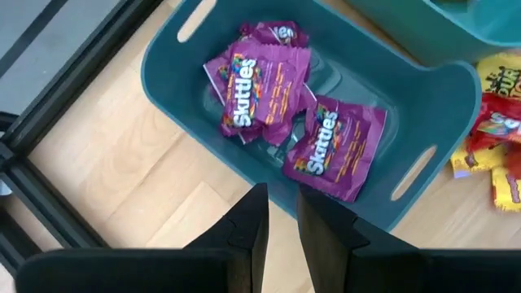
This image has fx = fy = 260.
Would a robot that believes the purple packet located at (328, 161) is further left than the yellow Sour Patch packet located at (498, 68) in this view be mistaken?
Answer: no
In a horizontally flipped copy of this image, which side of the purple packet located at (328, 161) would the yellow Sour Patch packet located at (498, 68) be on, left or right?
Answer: left
